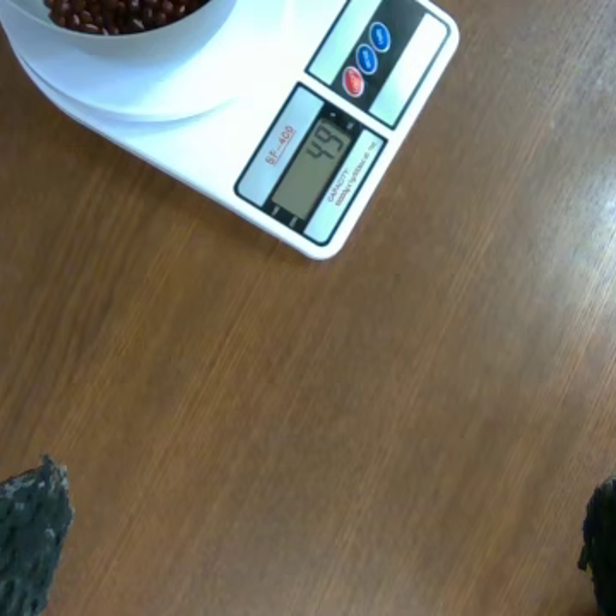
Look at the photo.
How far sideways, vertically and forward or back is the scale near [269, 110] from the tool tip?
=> 1.3in to the left, 1.5in up, 8.9in forward
